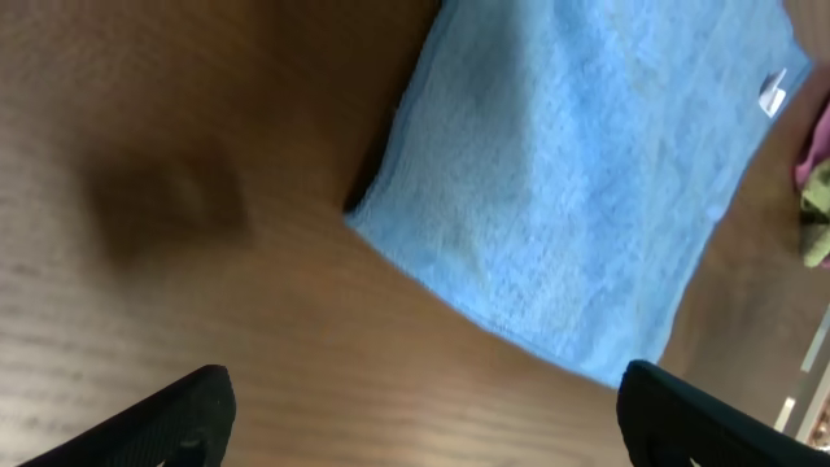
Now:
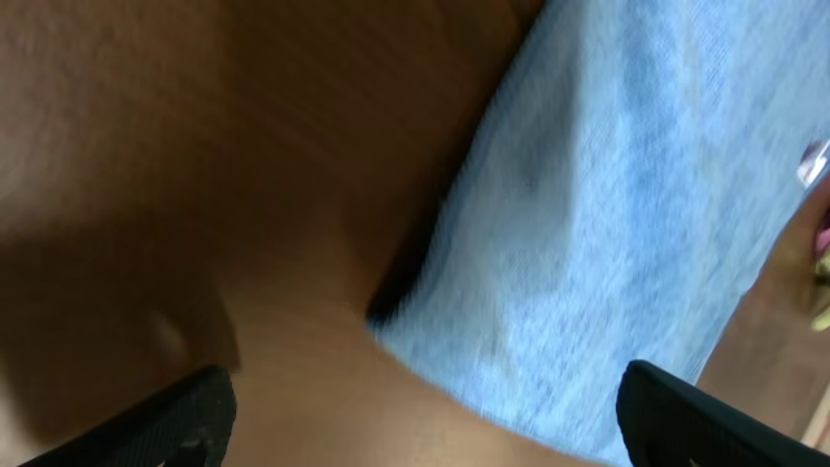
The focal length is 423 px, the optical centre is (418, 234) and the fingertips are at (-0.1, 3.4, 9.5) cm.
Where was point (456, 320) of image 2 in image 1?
[415, 207]
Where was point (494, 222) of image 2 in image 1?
[446, 132]
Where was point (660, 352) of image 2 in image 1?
[627, 265]
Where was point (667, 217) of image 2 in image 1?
[610, 132]
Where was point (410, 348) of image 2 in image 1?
[378, 230]
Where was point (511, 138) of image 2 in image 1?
[452, 59]
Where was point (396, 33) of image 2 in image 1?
out of view
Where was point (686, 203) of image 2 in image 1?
[625, 117]
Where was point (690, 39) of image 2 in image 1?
out of view
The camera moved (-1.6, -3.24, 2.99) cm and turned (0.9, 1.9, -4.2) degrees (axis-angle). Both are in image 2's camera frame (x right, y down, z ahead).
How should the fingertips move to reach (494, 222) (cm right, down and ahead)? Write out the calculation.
Match in image 1: (446, 132)
Lens distortion: small
With the camera's turn undone = (446, 132) rotated by (-0.9, -1.9, 4.2) degrees = (439, 141)
Disparity in y = 141 − 222 = -81 px
Pixels from centre = 141 − 234 = -93 px
Depth = (focal length × move down − pixels from centre × move ahead) ÷ disparity = (423 × (-3.24) − (-93) × 2.99) ÷ (-81) = (-1370.52 − (-278.07)) ÷ (-81) = -1092.45 ÷ (-81) = 13.5 cm
Right of the camera = (x − centre x) × depth ÷ focal length = (494 − 418) × 13.5 ÷ 423 = 2.4 cm
Down from the camera = (y − centre y) × depth ÷ focal length = (222 − 234) × 13.5 ÷ 423 = -0.4 cm
From the fingertips = (right, down, depth) − fingertips = (2.4, -0.4, 13.5) − (-0.1, 3.4, 9.5) = (2.5, -3.8, 4.0) cm
Is that point where the fingertips would close? no
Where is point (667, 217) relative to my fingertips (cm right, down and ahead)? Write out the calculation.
Match in image 1: (610, 132)
Lens distortion: small
With the camera's turn undone = (610, 132) rotated by (-0.9, -1.9, 4.2) degrees = (599, 154)
Disparity in x = 599 − 667 = -68 px
Pixels from centre = 599 − 418 = 181 px
Depth = (focal length × move right − pixels from centre × move ahead) ÷ disparity = (423 × (-1.6) − 181 × 2.99) ÷ (-68) = (-676.8 − 541.19) ÷ (-68) = -1217.99 ÷ (-68) = 17.9 cm
Right of the camera = (x − centre x) × depth ÷ focal length = (667 − 418) × 17.9 ÷ 423 = 10.5 cm
Down from the camera = (y − centre y) × depth ÷ focal length = (217 − 234) × 17.9 ÷ 423 = -0.7 cm
From the fingertips = (right, down, depth) − fingertips = (10.5, -0.7, 17.9) − (-0.1, 3.4, 9.5) = (10.6, -4.1, 8.4) cm
Is that point where the fingertips would close? no
